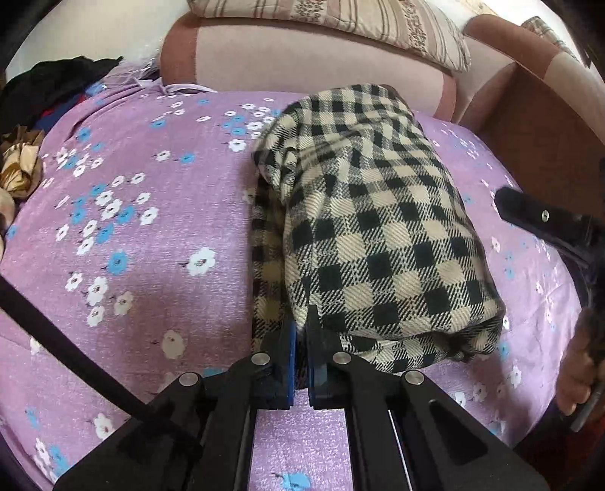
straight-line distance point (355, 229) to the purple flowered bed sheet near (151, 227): 184 mm
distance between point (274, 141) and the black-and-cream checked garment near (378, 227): 124 mm
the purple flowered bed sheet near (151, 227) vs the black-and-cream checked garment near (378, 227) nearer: the black-and-cream checked garment
